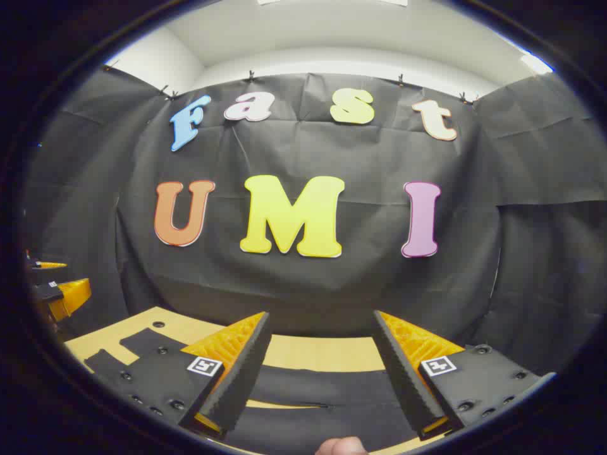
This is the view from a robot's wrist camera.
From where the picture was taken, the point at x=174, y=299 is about 660 millimetres away.
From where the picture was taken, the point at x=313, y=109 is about 703 millimetres away.
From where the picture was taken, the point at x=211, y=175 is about 690 millimetres away.
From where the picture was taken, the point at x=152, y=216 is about 689 millimetres away.
